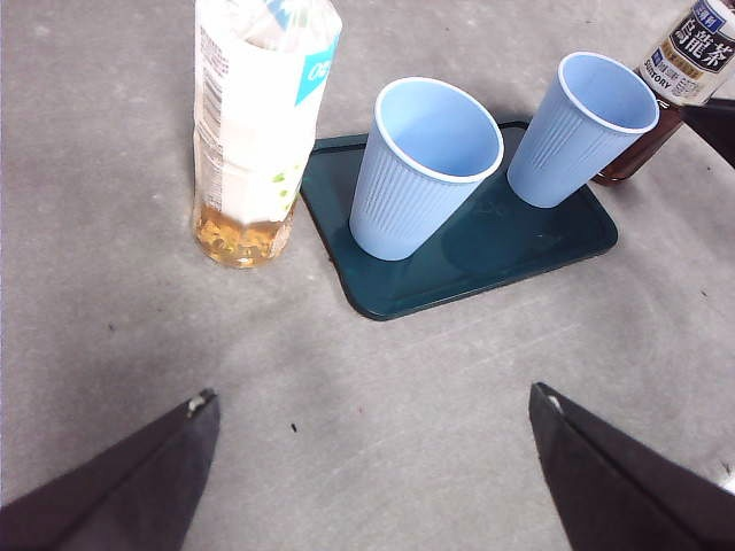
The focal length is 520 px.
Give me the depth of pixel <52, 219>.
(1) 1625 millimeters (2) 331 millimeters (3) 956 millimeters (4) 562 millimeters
2
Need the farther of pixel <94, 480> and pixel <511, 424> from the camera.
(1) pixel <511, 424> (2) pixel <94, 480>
1
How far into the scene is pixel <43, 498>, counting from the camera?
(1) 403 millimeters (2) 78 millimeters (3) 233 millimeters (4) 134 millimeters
2
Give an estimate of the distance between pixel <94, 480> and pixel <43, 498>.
7 millimeters.
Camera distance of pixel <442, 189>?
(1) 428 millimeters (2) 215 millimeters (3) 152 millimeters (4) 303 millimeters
4
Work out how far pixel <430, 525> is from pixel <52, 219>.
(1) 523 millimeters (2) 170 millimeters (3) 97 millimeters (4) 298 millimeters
4
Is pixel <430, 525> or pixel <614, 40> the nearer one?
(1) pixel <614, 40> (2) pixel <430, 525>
2
